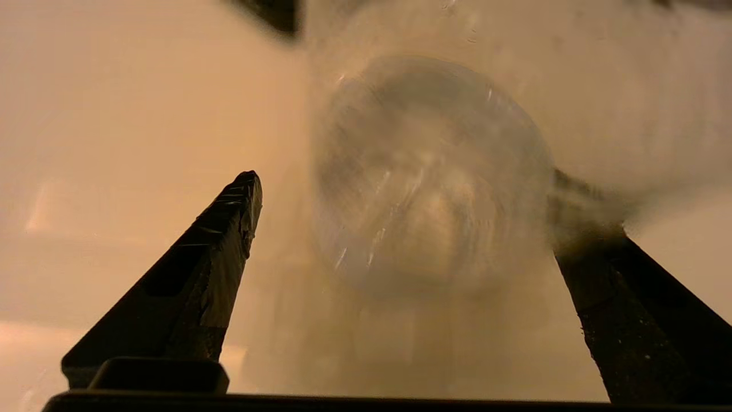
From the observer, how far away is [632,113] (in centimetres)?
22.2

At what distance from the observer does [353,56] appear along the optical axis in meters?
0.219

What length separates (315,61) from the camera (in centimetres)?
21.6

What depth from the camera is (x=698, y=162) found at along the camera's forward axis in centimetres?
21.1

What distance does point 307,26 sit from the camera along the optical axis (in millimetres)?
220

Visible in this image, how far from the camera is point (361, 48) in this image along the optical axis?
0.219 meters

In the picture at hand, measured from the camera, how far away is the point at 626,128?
219 mm
